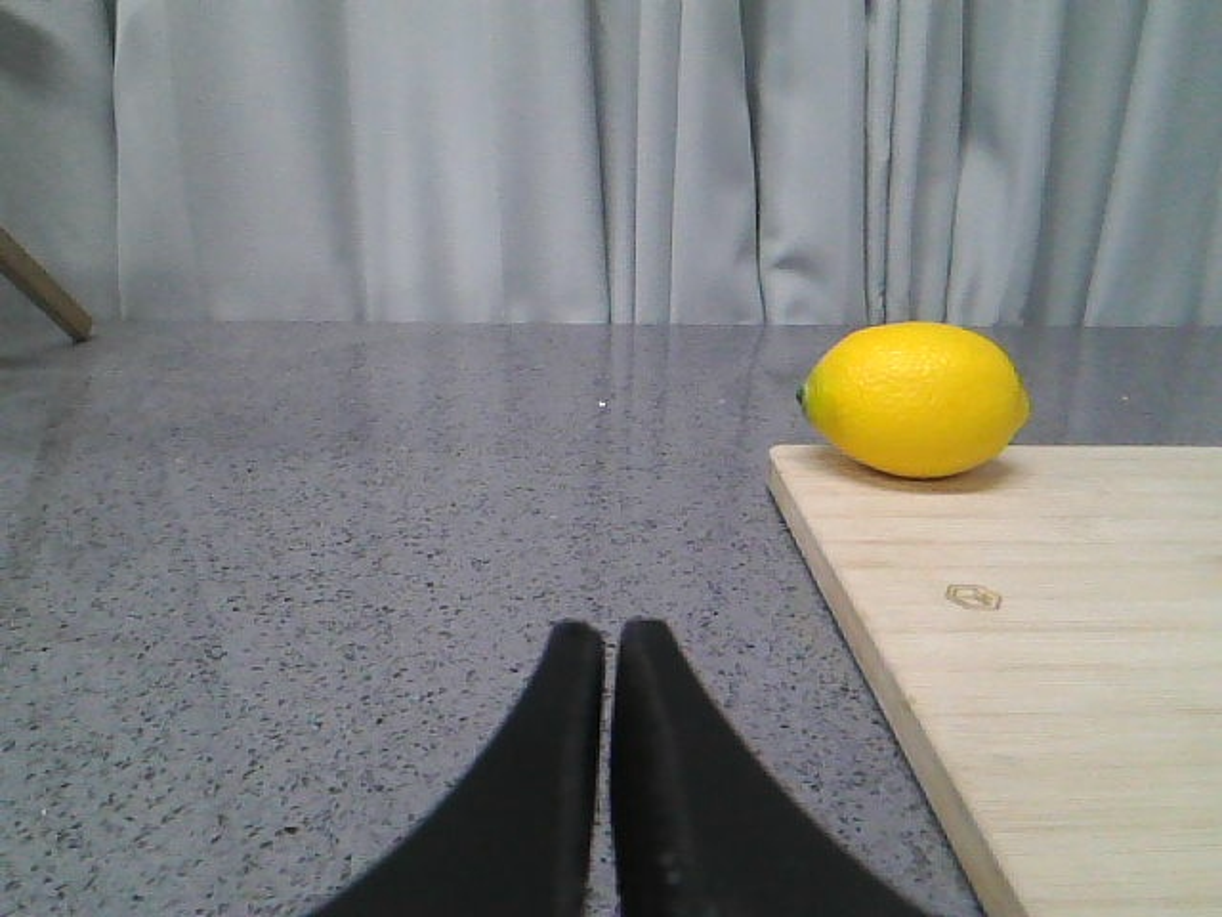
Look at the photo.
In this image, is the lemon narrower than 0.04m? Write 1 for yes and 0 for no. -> 0
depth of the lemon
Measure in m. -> about 0.366m
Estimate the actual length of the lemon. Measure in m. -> about 0.091m
